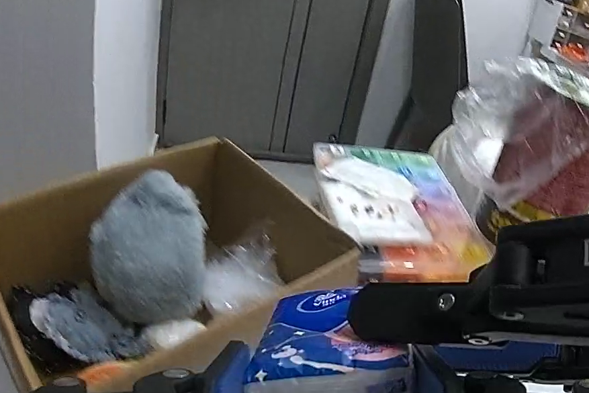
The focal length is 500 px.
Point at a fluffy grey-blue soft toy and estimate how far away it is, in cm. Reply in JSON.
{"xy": [148, 240], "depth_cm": 29.2}
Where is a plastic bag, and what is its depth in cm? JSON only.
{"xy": [539, 137], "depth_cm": 35.2}
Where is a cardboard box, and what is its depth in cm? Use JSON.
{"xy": [32, 240], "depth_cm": 29.1}
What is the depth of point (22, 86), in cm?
74.8
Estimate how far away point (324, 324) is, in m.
0.15
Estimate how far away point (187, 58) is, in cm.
169.9
